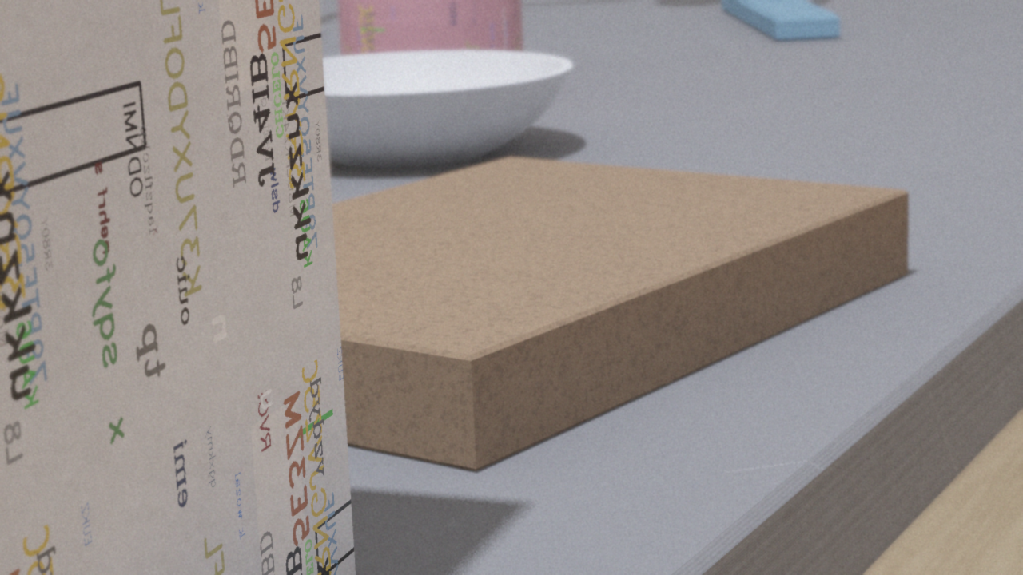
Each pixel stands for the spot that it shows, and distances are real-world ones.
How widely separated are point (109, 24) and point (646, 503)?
13.5 cm

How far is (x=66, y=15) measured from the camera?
0.677ft

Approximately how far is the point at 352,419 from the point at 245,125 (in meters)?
0.11

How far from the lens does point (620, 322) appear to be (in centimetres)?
36.4

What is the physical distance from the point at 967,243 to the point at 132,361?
1.020 feet

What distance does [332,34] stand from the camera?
1.04 meters

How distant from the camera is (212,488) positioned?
0.788 ft

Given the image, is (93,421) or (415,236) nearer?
(93,421)

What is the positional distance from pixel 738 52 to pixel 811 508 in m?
0.58

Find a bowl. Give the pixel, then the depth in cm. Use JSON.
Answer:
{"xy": [434, 113], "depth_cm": 60.3}

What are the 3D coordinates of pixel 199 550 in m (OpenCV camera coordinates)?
(-0.037, 0.031, 0.238)

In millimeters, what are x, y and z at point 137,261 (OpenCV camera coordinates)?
(-42, -3, 222)

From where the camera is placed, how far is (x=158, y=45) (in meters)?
0.22

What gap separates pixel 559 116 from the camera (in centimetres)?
72.5

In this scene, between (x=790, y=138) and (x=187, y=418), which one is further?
(x=790, y=138)

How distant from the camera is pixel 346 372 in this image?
347 mm

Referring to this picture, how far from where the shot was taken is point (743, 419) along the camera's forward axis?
1.170ft
